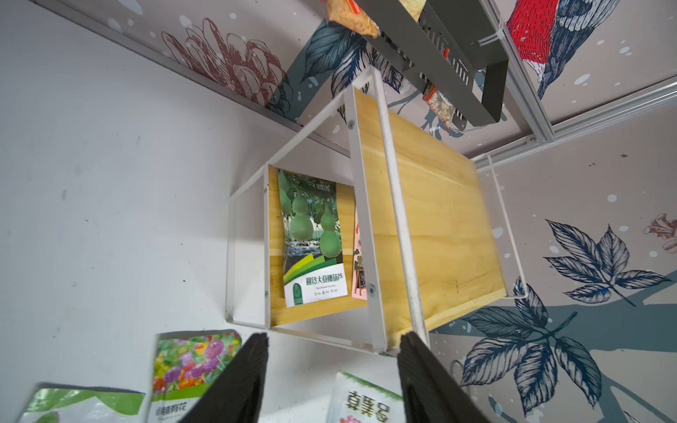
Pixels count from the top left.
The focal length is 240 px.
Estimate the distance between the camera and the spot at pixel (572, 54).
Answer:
Around 491 mm.
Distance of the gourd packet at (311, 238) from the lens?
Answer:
Around 351 mm.
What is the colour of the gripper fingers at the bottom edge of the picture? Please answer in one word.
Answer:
Black
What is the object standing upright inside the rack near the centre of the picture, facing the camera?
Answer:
It is a seed packet with pictures of round green gourds on it.
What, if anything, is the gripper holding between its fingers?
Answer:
The gripper is not holding anything.
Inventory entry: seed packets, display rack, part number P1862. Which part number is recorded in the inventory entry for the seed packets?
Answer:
The recorded part number is P1862.
